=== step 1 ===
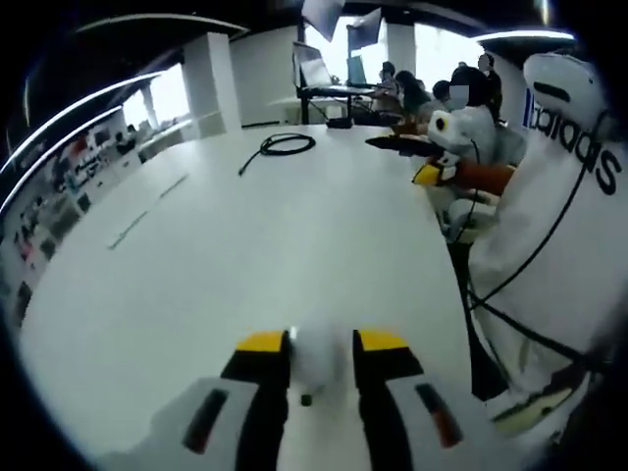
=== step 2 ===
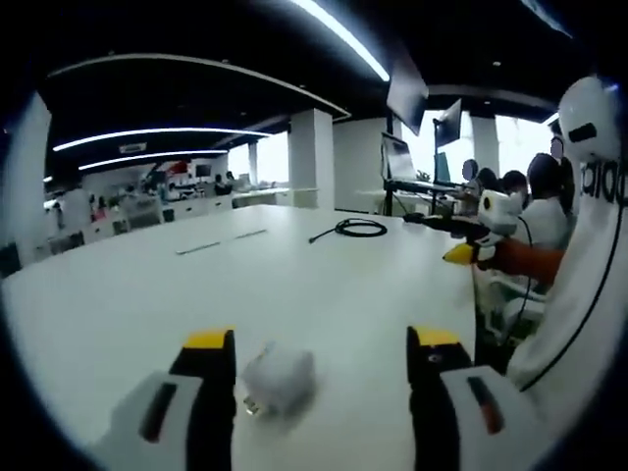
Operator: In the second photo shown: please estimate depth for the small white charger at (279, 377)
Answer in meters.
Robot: Looks like 0.106 m.
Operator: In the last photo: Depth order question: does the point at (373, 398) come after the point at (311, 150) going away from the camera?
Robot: No
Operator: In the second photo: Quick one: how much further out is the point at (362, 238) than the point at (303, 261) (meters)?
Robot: 0.137 m behind.
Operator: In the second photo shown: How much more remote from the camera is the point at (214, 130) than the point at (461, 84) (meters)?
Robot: Looks like 1.781 m.
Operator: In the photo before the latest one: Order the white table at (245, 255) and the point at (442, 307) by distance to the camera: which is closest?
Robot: Pretty sure it's the point at (442, 307).
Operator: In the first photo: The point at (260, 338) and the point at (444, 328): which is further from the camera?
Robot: It would be the point at (444, 328).
